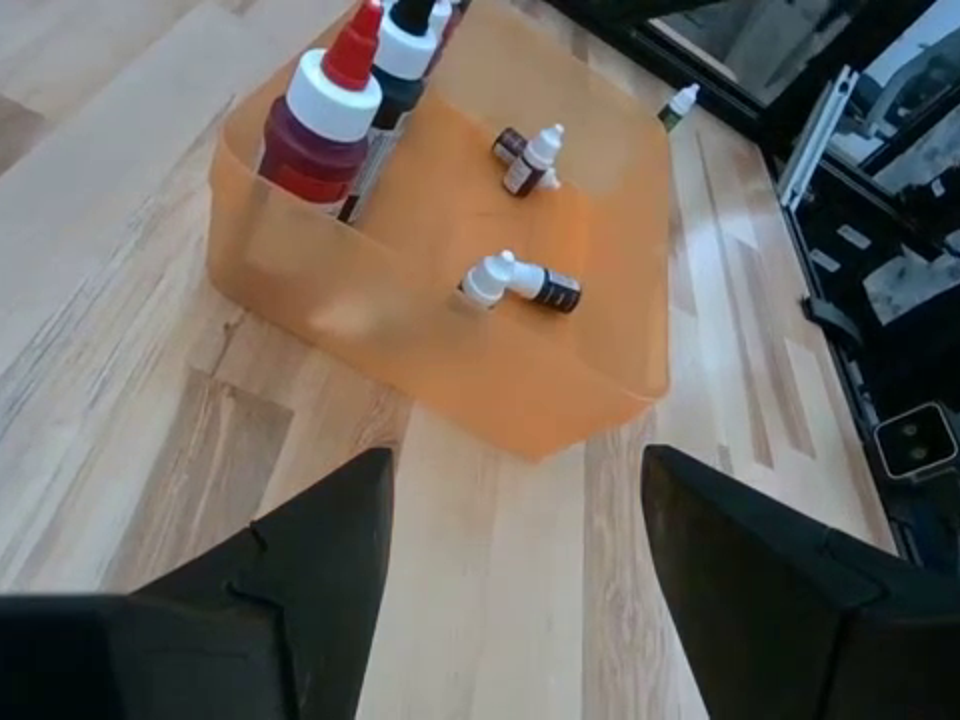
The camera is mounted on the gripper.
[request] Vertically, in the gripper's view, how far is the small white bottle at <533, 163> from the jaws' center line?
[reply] 3.8 cm up
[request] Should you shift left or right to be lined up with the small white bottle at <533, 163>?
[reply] right
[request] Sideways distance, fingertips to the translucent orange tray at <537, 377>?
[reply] 1.6 cm right
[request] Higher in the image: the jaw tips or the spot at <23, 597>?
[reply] the jaw tips
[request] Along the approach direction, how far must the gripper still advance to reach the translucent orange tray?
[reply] 12.7 cm
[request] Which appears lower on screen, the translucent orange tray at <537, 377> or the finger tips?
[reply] the finger tips
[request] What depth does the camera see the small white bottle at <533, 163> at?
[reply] 38.2 cm
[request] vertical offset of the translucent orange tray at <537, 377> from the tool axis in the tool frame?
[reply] 3.0 cm down
